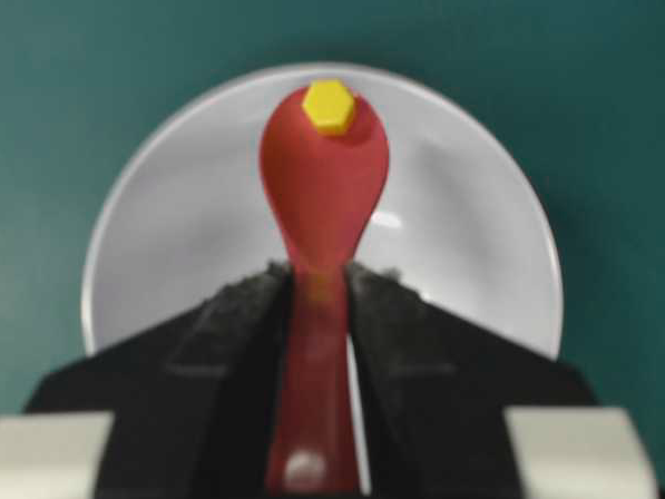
20 centimeters: is the surface at (10, 177) farther than that from the camera? (yes/no)
yes
quick q: the surface at (647, 281) under 70 centimeters from the cam? (yes/no)
yes
How far do you reckon the surface at (579, 121) is from the surface at (659, 101)?
approximately 3.3 centimeters
How much is the distance from the surface at (470, 245) to the surface at (12, 108)?
approximately 20.5 centimeters
distance from camera to the surface at (2, 9)?
approximately 32.1 centimeters
